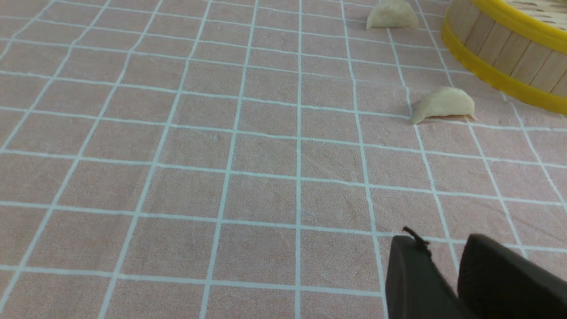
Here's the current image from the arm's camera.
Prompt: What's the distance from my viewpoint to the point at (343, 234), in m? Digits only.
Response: 0.243

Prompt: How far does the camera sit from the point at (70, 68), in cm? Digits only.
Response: 31.1

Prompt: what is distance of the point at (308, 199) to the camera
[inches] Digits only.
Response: 10.1

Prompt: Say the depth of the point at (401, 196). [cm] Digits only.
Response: 27.1

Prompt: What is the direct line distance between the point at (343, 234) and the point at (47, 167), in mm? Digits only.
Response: 184

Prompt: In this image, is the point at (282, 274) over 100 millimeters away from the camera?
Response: yes

